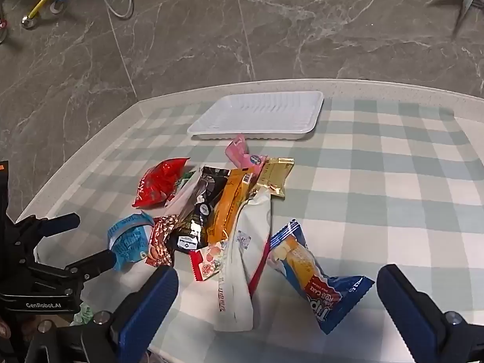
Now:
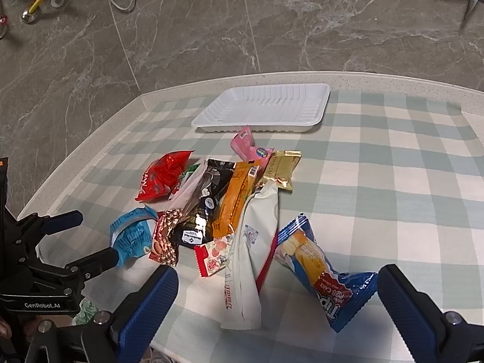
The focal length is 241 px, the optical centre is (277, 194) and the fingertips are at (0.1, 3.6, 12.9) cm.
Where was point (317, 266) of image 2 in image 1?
[307, 270]
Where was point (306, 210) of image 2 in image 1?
[298, 216]
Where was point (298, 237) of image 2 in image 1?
[290, 243]
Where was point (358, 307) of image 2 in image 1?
[347, 309]
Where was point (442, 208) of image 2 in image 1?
[433, 212]
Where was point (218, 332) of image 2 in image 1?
[212, 334]
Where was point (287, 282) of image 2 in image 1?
[279, 286]
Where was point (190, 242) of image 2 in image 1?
[186, 248]
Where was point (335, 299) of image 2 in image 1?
[324, 302]
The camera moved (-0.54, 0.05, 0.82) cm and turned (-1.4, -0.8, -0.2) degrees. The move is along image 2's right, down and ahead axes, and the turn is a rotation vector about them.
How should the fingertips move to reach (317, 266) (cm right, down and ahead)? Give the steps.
In image 1: (307, 270)
Lens distortion: small
Corrected for the turn = (307, 270) rotated by (1.4, 0.8, 0.2) degrees = (310, 264)
Shift in x = 310 - 317 = -7 px, too small to triangulate
Depth ≈ 20.4 cm
Right of the camera ≈ 3.5 cm
Down from the camera ≈ 6.3 cm
From the fingertips = (right, down, depth) - fingertips = (3.5, 6.3, 20.4) - (0.1, 3.6, 12.9) = (3.4, 2.7, 7.5) cm
Between the fingers? no
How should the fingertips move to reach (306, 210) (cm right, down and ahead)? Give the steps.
In image 1: (298, 216)
Lens distortion: small
Corrected for the turn = (298, 216) rotated by (1.4, 0.8, 0.2) degrees = (301, 210)
Shift in x = 301 - 306 = -5 px, too small to triangulate
Depth ≈ 30.5 cm
Right of the camera ≈ 3.8 cm
Down from the camera ≈ 2.1 cm
From the fingertips = (right, down, depth) - fingertips = (3.8, 2.1, 30.5) - (0.1, 3.6, 12.9) = (3.7, -1.5, 17.6) cm
Between the fingers? no
